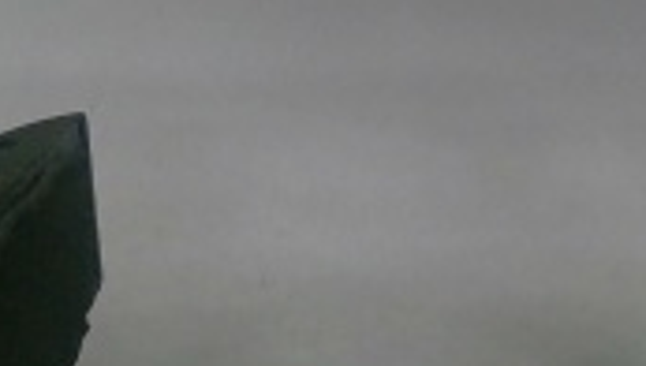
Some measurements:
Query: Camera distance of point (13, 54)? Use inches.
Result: 5.8 in
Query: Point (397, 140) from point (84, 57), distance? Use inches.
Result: 2.3 in
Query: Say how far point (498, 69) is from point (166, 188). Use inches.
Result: 2.5 in
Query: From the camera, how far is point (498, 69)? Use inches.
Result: 5.7 in
